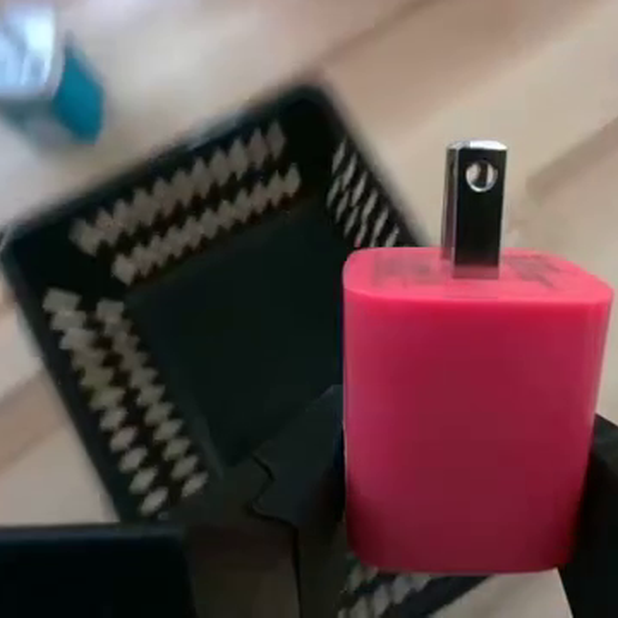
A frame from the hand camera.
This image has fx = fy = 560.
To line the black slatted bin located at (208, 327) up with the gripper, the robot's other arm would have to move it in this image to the right.
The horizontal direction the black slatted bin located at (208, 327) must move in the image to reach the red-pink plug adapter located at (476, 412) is right.
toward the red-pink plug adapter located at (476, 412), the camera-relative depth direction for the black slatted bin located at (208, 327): closer
